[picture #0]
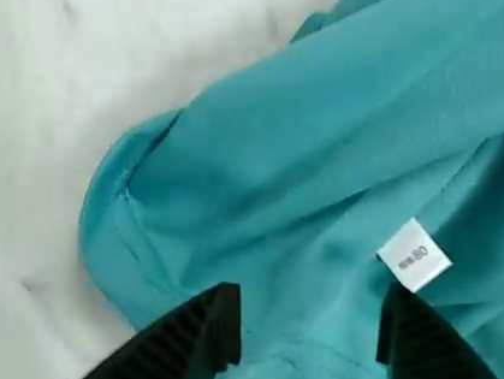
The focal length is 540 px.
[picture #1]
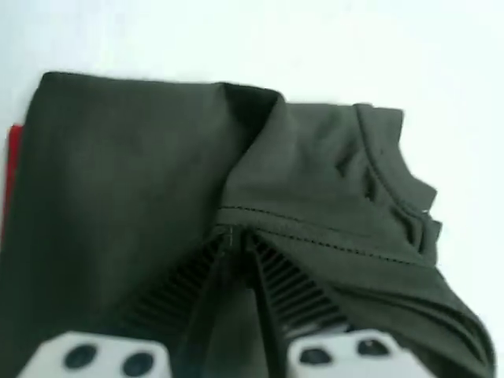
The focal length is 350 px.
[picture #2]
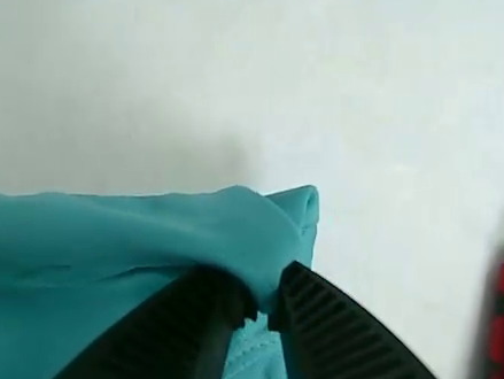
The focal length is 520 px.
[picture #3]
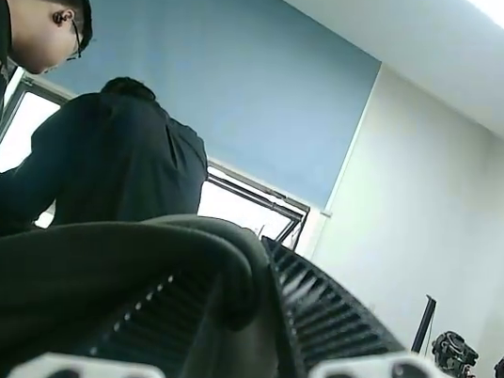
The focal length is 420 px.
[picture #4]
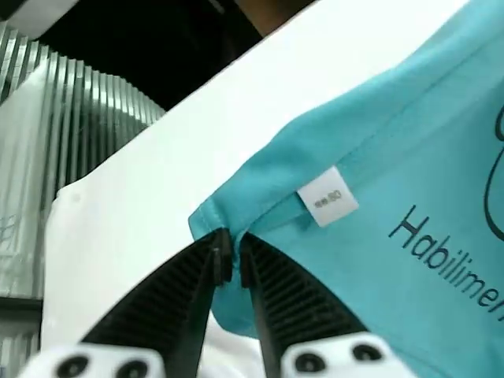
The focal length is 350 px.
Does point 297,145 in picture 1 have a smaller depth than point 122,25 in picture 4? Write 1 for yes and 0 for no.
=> 1
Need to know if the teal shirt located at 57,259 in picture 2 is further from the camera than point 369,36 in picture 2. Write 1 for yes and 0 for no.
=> 0
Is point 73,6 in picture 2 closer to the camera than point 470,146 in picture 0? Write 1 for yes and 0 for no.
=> 0
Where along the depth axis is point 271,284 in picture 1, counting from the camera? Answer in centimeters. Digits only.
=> 10.3
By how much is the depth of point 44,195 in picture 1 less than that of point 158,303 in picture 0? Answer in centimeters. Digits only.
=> 2.4
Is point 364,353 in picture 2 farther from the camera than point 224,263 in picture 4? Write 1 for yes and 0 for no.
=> 0
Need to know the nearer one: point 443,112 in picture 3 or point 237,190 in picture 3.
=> point 237,190 in picture 3
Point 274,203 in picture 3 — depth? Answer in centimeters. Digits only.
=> 244.0
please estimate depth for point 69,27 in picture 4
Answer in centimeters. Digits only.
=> 98.0
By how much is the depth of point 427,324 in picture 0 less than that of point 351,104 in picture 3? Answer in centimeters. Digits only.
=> 248.3
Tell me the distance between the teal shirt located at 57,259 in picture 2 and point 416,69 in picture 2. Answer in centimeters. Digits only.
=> 15.1
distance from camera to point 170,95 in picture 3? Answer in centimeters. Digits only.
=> 227.0
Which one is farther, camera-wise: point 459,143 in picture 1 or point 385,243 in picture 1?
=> point 459,143 in picture 1
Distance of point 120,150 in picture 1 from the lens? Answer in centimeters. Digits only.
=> 15.3
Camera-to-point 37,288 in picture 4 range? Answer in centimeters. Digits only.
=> 58.7
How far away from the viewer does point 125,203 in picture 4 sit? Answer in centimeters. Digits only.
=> 51.1
